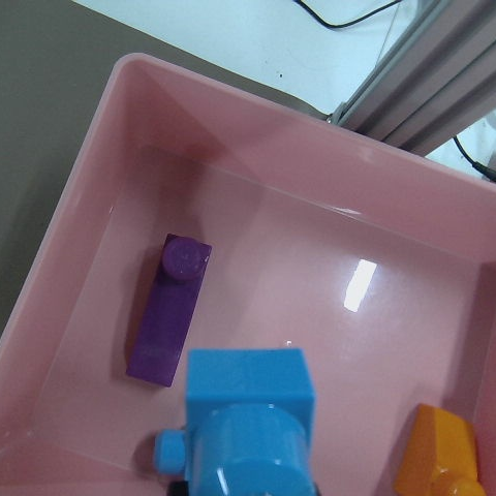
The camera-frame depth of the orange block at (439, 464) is 305 millimeters.
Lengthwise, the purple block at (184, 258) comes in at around 98 millimeters.
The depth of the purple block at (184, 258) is 296 millimeters.
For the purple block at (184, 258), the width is 30 millimeters.
